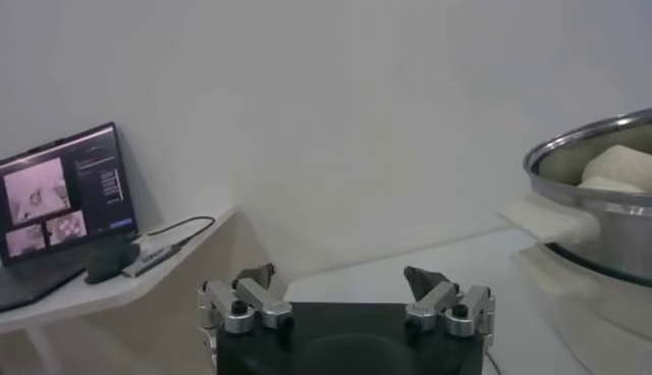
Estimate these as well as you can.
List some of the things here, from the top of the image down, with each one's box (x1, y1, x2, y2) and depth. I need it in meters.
- metal steamer pot: [524, 109, 652, 286], 0.252 m
- black laptop: [0, 123, 138, 311], 0.735 m

